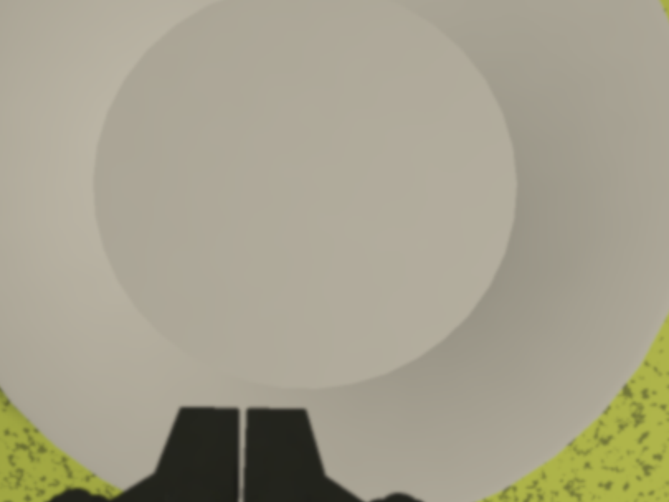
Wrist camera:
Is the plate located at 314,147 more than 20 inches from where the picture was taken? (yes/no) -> No.
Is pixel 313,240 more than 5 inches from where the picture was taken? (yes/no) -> Yes.
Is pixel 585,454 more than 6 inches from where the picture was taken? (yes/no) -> Yes.
